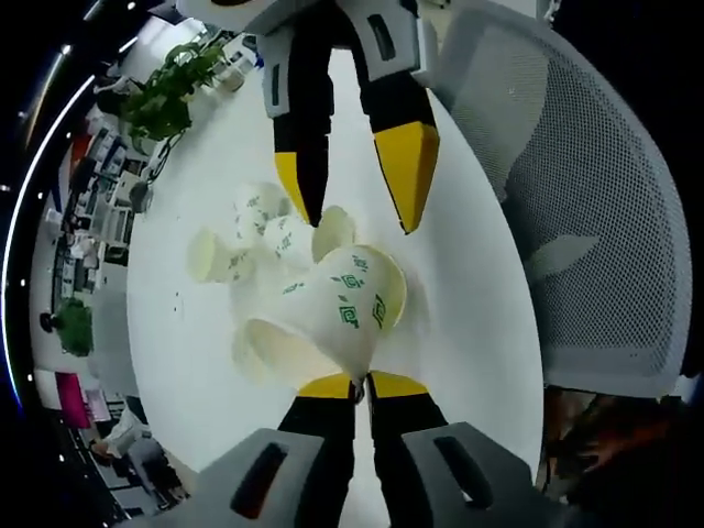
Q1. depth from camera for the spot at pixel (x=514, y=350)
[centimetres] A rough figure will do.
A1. Depth: 19 centimetres.

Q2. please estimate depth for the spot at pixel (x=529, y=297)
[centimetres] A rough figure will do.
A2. 19 centimetres, roughly.

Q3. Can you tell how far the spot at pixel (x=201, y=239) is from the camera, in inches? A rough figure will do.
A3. 10 inches.

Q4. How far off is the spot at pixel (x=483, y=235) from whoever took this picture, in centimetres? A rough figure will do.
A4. About 22 centimetres.

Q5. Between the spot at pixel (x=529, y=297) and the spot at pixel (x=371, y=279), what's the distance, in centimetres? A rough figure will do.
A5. Somewhere around 19 centimetres.

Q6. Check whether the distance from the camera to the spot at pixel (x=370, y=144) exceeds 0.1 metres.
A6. Yes

